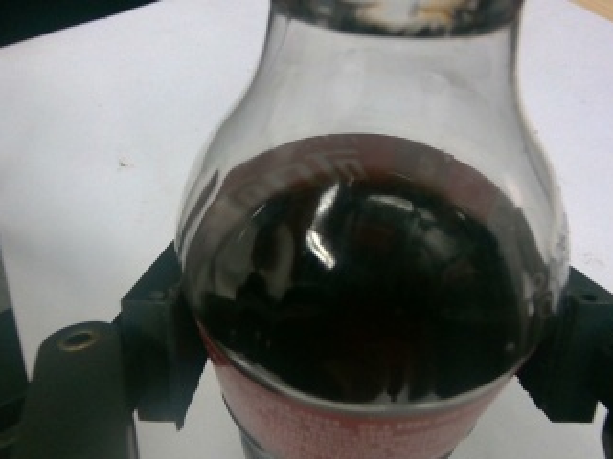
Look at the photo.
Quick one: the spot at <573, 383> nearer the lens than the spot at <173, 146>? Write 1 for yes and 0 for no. 1
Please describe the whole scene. A clear bottle holding dark liquid, with a reddish label lower down, sits between two black gripper fingers. Behind it is a plain white surface with a small speck on it.
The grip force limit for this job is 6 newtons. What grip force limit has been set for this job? The grip force limit is 6 newtons.
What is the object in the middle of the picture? It is a clear bottle partly filled with a dark liquid.
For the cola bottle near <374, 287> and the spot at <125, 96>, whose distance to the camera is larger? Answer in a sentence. Of the pair the cola bottle near <374, 287> and the spot at <125, 96>, the one farther out is the spot at <125, 96>.
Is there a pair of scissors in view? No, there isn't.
